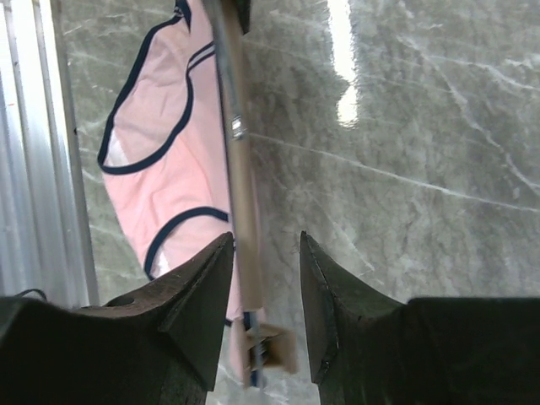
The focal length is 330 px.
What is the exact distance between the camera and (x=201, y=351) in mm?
91

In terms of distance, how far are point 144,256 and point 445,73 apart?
314 millimetres

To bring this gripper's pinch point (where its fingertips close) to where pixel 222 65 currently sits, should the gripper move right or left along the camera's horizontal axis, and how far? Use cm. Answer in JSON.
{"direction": "left", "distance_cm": 2.2}

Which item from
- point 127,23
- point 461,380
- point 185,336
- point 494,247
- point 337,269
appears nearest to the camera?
point 461,380

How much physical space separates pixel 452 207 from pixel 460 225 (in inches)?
0.66

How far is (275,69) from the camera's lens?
29.0 centimetres

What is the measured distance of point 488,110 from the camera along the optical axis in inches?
10.77

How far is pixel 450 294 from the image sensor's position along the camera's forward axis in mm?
287

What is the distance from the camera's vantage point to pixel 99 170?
1.032 ft

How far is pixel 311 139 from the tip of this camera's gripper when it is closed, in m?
0.163

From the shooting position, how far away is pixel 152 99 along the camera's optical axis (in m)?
0.300

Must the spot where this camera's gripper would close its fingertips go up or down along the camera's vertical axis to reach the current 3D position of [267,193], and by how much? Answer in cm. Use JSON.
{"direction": "up", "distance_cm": 2.5}

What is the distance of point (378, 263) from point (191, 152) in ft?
0.638

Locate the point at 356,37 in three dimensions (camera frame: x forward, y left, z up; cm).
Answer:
(28.1, -6.8, 13.9)

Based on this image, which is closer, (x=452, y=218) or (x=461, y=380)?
(x=461, y=380)

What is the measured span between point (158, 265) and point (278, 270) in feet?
0.376

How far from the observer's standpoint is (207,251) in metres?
0.121

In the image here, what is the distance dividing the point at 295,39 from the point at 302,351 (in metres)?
0.280

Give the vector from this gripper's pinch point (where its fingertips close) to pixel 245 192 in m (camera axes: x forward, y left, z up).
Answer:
(0.014, 0.010, 0.022)

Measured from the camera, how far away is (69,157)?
31.7 cm

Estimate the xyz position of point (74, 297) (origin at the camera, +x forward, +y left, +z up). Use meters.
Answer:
(0.327, 0.201, -0.096)

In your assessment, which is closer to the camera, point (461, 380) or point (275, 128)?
point (461, 380)

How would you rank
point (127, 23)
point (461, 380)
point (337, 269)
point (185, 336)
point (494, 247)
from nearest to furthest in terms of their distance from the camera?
point (461, 380), point (185, 336), point (337, 269), point (494, 247), point (127, 23)

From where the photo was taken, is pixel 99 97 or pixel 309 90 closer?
pixel 309 90

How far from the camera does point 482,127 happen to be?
0.902 feet

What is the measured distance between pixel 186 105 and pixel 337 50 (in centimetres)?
14.1

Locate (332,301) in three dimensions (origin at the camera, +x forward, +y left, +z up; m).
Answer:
(0.076, -0.013, -0.023)
